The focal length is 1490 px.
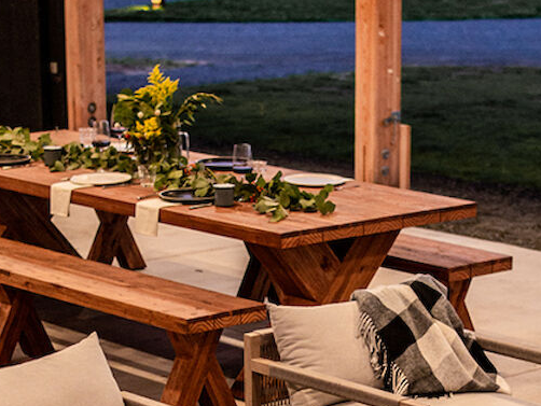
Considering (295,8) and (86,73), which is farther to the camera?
(295,8)

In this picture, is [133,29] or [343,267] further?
[133,29]

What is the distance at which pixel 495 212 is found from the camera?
11.7 meters

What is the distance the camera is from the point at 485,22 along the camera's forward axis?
37.4 metres

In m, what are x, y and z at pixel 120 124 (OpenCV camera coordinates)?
(-0.68, -0.36, 6.75)

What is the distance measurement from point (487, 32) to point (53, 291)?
98.8ft

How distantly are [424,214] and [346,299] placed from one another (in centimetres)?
48

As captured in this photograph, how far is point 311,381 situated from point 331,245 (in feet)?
4.83

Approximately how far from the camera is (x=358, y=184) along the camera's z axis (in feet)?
21.7

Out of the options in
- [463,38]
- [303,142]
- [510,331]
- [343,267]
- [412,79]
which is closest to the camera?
[343,267]

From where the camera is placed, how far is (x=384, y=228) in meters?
5.88

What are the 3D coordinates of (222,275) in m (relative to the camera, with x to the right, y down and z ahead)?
(-0.26, 0.39, 8.21)

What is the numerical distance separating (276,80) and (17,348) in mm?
19767

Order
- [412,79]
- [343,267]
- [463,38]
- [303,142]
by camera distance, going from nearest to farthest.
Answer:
[343,267] → [303,142] → [412,79] → [463,38]

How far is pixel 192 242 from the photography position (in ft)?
29.8

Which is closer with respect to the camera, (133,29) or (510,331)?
(510,331)

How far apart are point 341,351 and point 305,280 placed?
3.55 ft

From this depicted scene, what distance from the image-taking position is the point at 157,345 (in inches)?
273

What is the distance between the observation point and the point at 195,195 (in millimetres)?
6142

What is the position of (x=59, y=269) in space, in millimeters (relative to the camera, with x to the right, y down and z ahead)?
(-877, 277, 6242)

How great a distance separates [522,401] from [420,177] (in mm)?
9857

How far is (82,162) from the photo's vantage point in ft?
22.7

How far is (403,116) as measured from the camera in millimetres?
21104
